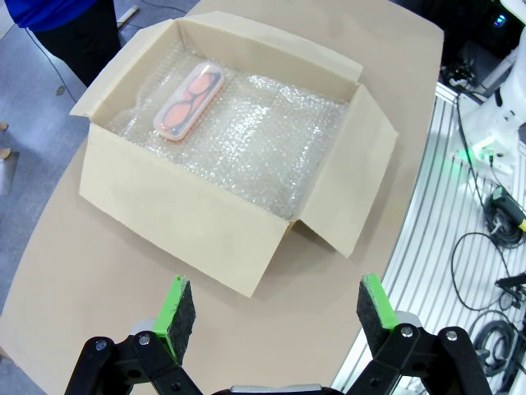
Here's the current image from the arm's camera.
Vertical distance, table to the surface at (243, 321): 0.00 m.
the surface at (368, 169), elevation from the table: 0.06 m.
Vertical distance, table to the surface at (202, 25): 0.09 m.
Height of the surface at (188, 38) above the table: 0.06 m.
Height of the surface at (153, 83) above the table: 0.03 m.
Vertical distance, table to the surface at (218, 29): 0.09 m.
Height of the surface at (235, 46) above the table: 0.07 m.
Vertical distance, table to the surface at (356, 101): 0.11 m.
